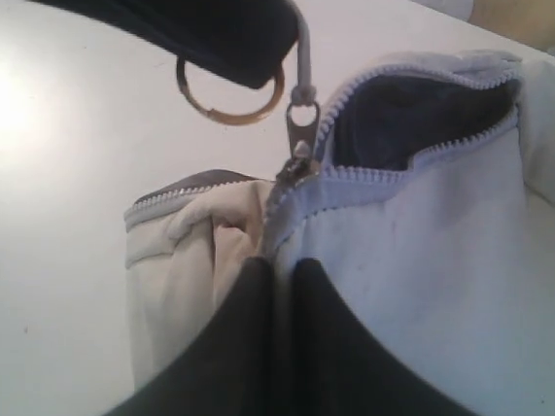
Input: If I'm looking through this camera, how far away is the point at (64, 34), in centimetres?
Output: I'd say 53.1 centimetres.
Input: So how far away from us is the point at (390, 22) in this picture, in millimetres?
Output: 526 millimetres, roughly.
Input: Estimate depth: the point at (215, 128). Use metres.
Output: Its depth is about 0.418 metres.
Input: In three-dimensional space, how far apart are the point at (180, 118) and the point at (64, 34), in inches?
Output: About 8.5 inches, straight-line.
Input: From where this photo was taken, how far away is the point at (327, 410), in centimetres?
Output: The point at (327, 410) sits about 6.3 centimetres away.
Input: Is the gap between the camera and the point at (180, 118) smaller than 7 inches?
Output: no
